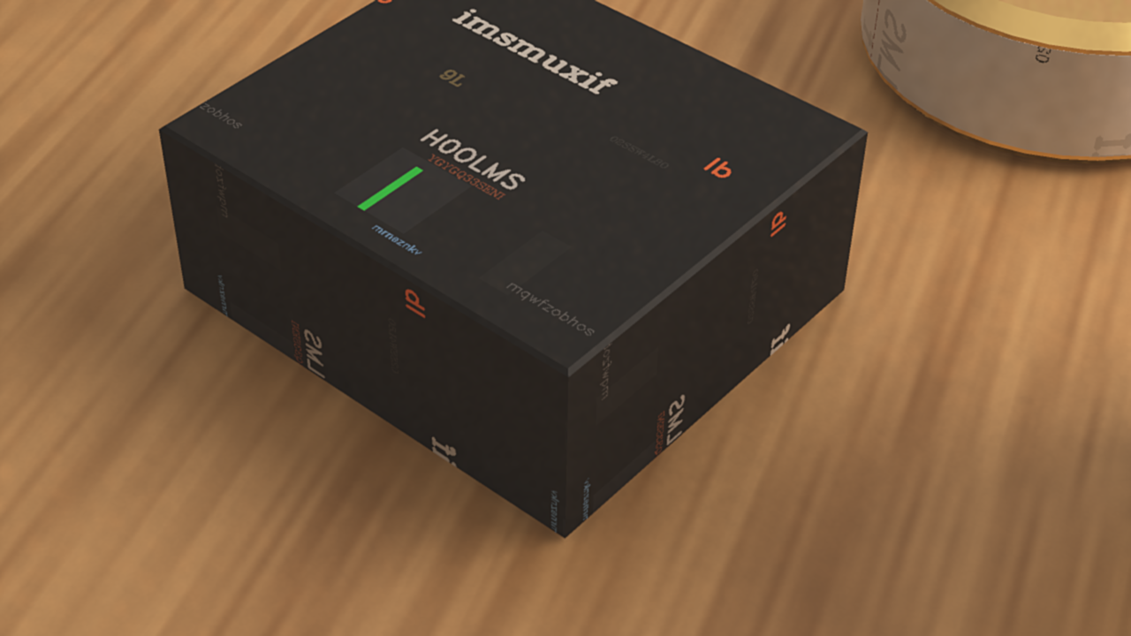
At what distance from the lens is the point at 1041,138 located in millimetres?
393

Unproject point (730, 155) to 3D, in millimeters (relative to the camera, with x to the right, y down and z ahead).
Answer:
(29, -29, 337)

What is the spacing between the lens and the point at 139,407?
0.345 m

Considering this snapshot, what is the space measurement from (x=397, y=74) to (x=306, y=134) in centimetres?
2.4

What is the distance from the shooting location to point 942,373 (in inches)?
13.96

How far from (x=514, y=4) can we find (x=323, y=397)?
8.5 cm

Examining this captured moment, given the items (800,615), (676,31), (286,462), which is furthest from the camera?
(676,31)

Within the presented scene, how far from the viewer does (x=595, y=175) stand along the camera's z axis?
33.3 cm

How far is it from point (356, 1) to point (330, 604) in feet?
0.576

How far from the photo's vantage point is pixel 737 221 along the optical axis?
324mm

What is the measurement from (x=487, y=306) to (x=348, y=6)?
0.154 m

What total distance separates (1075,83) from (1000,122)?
1.8 centimetres

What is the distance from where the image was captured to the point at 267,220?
1.093 ft

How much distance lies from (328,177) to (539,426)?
5.9 centimetres

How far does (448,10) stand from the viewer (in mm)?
369

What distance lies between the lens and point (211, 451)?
337mm

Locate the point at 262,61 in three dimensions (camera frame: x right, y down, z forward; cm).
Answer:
(-6.7, -5.6, 42.4)

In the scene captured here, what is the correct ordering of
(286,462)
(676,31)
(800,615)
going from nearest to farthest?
(800,615) → (286,462) → (676,31)

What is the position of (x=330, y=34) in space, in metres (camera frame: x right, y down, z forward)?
(-0.044, -0.053, 0.362)

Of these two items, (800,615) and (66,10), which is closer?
(800,615)

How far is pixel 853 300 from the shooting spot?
369 millimetres

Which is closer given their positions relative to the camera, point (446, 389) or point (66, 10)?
point (446, 389)

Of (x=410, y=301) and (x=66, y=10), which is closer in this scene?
(x=410, y=301)
